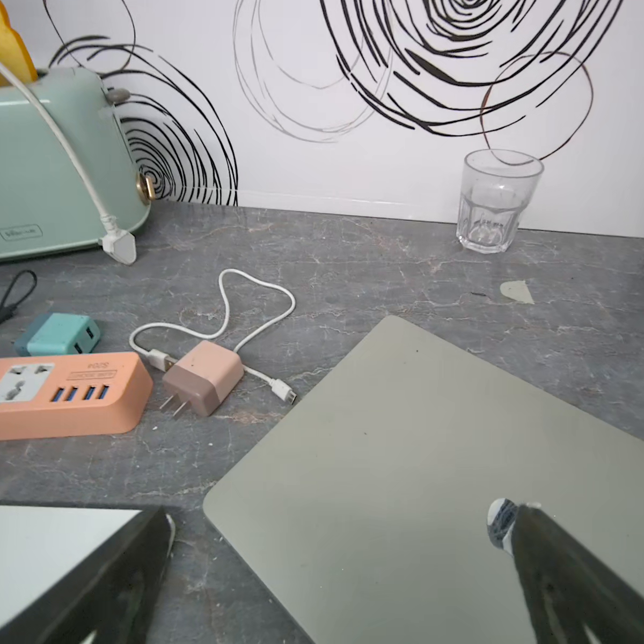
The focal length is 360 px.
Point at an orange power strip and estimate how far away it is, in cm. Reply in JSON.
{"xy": [42, 396], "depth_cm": 25.2}
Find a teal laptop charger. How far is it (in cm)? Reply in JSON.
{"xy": [60, 334], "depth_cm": 30.2}
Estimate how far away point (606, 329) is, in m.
0.344
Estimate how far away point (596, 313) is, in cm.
36.2
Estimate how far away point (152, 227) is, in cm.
48.9
